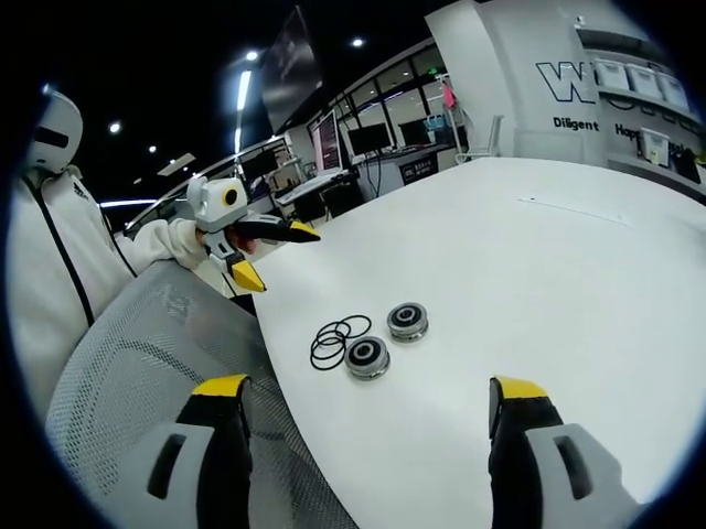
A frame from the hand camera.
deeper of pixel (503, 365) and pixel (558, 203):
Pixel (558, 203)
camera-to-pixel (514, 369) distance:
16 cm
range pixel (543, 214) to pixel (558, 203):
9 cm
